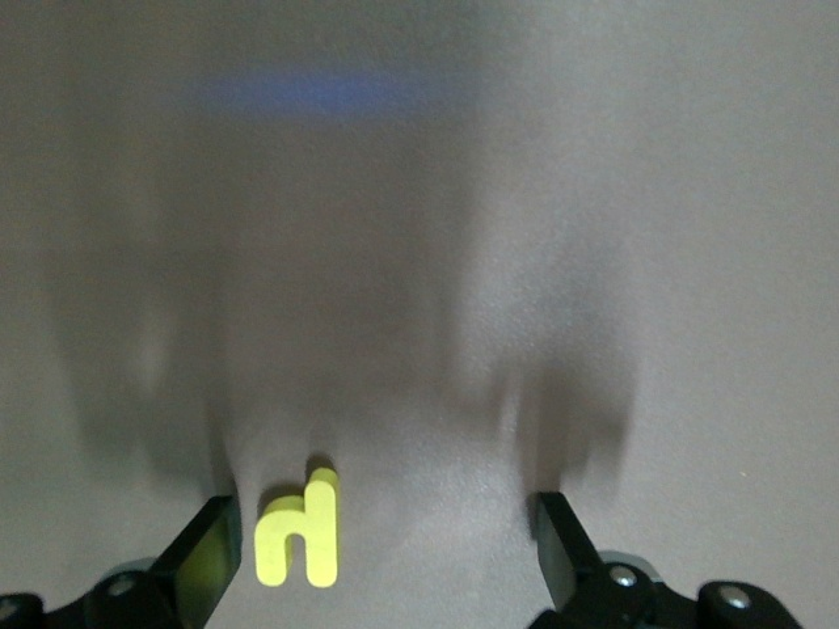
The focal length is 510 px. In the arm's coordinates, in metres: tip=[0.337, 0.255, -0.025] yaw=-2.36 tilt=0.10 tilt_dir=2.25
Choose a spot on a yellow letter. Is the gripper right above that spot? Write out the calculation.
Yellow letter: pixel (310, 516)
Where the gripper would land: (389, 501)
Offset right in the picture ≈ -0.020 m
Offset up in the picture ≈ 0.011 m (as if seen from straight overhead; perspective puts the point's pixel below the landing spot)
Picture right, in the arm's axes = (cos(yaw), sin(yaw)) = (cos(-2.36), sin(-2.36)) = (-0.710, -0.704)
Picture up, in the arm's axes = (-sin(yaw), cos(yaw)) = (0.704, -0.710)
Move = offset right × picture right + offset up × picture up = -0.020 × (-0.710, -0.704) + 0.011 × (0.704, -0.710) = (0.022, 0.006) m
Target = tip + move = (0.337, 0.255) + (0.022, 0.006) = (0.359, 0.261) m
Distance to move = √(0.022² + 0.006²) = 0.023 m
Lined up (within 0.02 m)? 0.023 ≥ 0.02, so no
